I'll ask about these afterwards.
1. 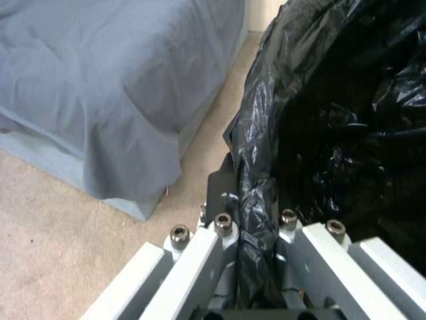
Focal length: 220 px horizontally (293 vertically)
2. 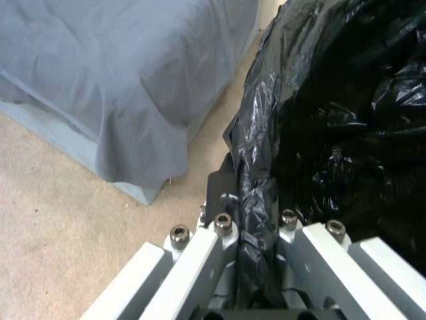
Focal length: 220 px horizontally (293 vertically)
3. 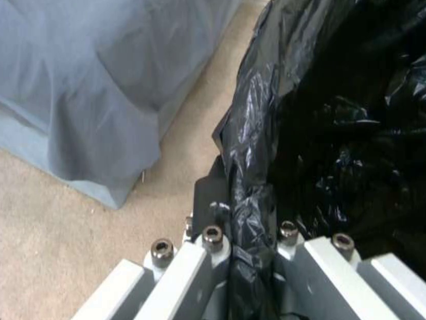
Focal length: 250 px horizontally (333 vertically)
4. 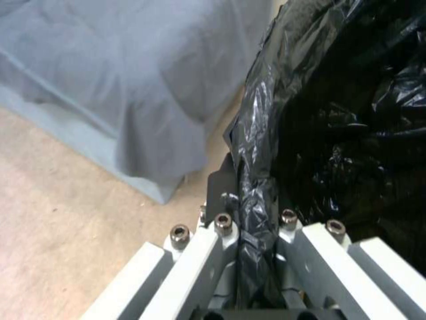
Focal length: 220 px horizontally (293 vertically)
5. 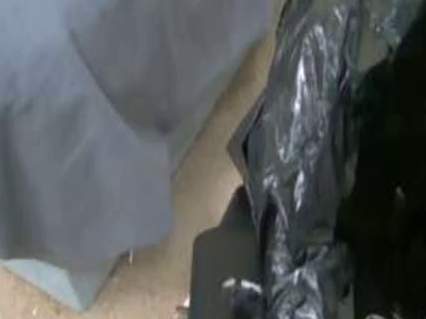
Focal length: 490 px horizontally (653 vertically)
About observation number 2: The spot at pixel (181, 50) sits four hundred twenty-four millimetres from the camera.
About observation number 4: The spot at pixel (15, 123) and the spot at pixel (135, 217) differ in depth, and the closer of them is the spot at pixel (135, 217).
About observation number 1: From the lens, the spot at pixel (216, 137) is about six hundred sixty millimetres away.
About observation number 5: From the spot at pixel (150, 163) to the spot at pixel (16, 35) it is one hundred thirty-one millimetres.
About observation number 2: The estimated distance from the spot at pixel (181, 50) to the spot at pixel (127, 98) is one hundred forty millimetres.
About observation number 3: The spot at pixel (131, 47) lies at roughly three hundred ninety millimetres from the camera.
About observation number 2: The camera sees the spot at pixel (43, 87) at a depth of three hundred ninety-seven millimetres.
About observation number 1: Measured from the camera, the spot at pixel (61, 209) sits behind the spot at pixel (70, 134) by two hundred forty-six millimetres.
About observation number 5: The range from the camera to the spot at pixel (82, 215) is four hundred twenty-two millimetres.
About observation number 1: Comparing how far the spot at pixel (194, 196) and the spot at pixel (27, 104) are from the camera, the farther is the spot at pixel (194, 196).
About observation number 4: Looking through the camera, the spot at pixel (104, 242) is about five hundred twenty-six millimetres away.
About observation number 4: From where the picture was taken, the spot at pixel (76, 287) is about four hundred seventy-three millimetres away.
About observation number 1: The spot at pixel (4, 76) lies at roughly three hundred eighty-six millimetres from the camera.
